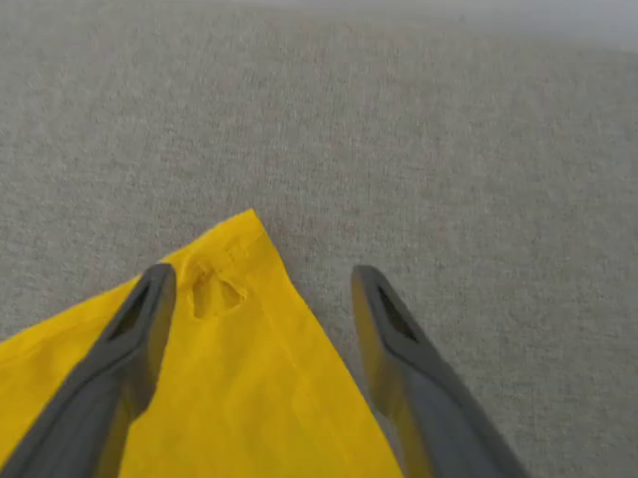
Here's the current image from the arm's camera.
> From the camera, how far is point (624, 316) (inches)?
8.6 inches
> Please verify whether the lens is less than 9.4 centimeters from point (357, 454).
no
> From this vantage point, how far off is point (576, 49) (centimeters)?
29.7 centimeters
